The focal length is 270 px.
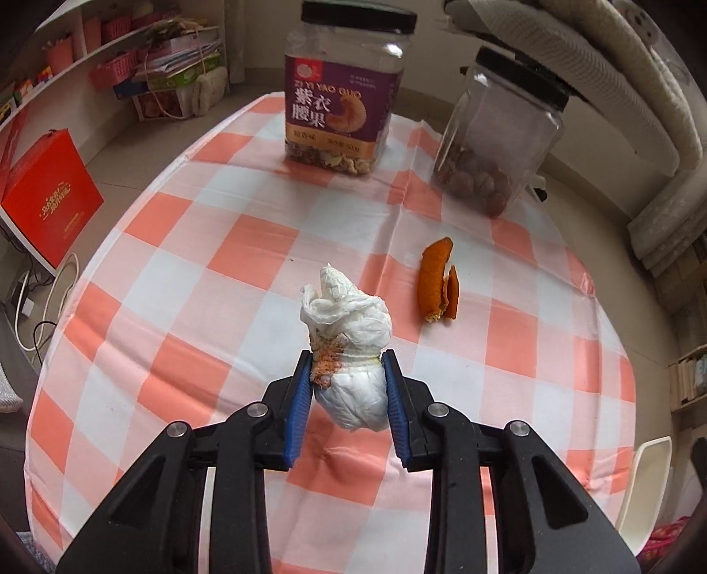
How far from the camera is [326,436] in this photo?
0.466ft

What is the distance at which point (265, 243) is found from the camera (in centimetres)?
19.9

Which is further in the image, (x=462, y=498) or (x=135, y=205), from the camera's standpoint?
(x=135, y=205)

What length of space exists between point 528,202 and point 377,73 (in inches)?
9.99

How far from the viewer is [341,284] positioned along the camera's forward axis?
115 millimetres

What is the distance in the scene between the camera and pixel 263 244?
0.20 metres

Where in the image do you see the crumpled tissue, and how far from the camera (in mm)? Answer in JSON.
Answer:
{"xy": [349, 349], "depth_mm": 107}

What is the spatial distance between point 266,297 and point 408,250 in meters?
0.11

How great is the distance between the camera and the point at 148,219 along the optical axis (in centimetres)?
19.8

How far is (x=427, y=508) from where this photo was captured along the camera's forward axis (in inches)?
4.97

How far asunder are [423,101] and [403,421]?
3.766ft

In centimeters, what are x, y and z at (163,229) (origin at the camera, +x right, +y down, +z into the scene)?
(-16.2, -5.5, 19.5)

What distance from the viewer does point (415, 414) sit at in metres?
0.08

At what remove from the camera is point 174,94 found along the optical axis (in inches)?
25.24

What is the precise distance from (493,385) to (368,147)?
0.721 feet

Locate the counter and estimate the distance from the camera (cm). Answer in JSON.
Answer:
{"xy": [221, 247], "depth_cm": 19.3}

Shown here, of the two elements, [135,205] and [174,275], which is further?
[135,205]

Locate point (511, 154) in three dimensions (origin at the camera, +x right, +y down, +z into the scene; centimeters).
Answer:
(14.7, -12.5, 19.1)

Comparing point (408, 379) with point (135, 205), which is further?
point (135, 205)
